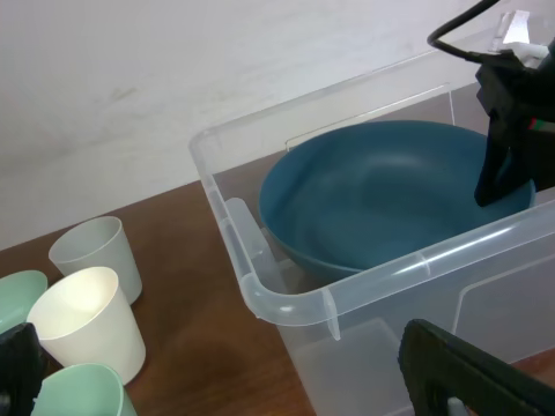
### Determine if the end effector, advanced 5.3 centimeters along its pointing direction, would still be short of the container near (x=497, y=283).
yes

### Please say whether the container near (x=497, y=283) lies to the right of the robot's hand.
yes

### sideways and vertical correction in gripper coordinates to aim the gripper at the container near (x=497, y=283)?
13.3 centimeters to the right and 4.0 centimeters down

